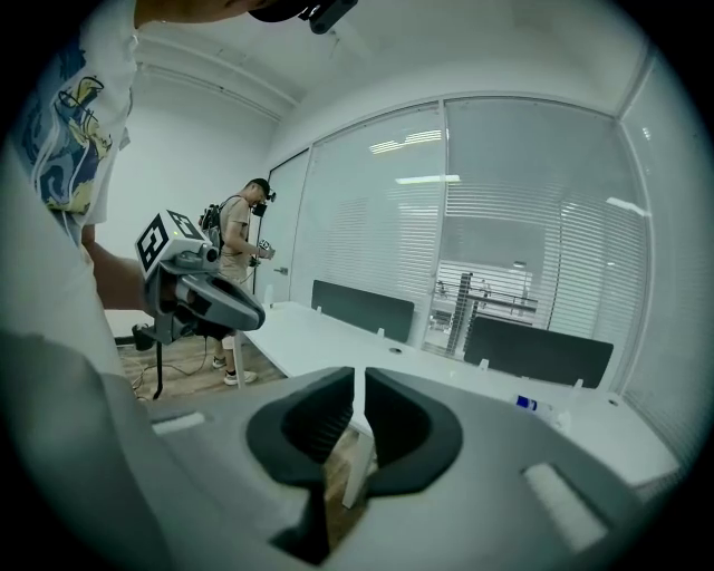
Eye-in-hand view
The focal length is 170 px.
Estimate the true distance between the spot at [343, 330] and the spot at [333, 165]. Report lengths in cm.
134.9 centimeters
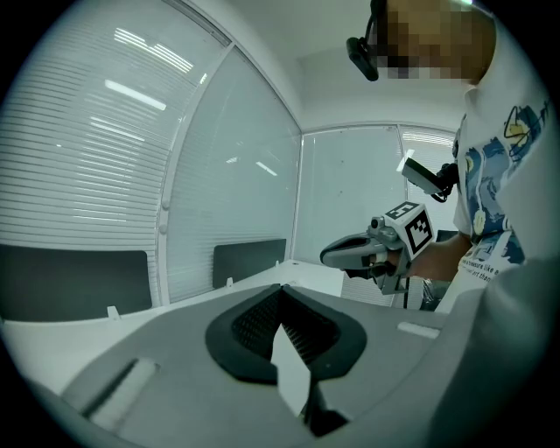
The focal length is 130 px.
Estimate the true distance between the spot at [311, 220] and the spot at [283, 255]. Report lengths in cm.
47.7 centimeters
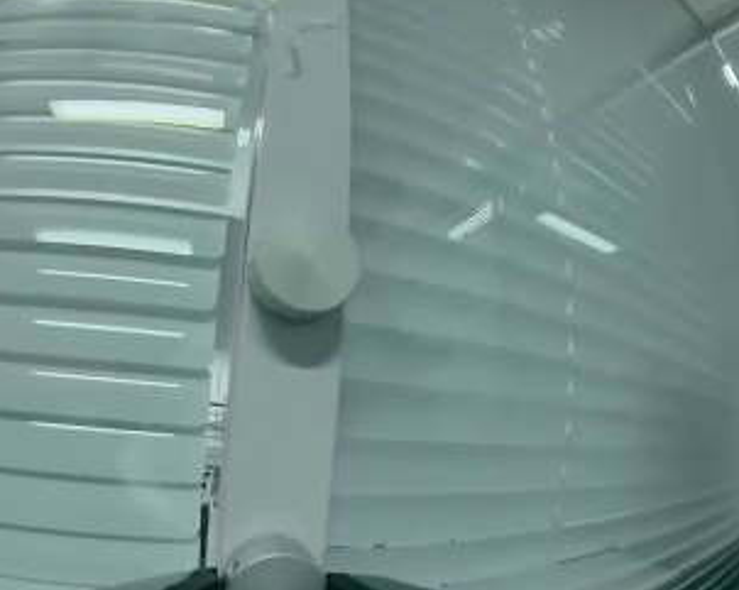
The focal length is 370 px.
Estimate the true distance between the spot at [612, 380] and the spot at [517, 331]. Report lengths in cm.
9.0 centimeters
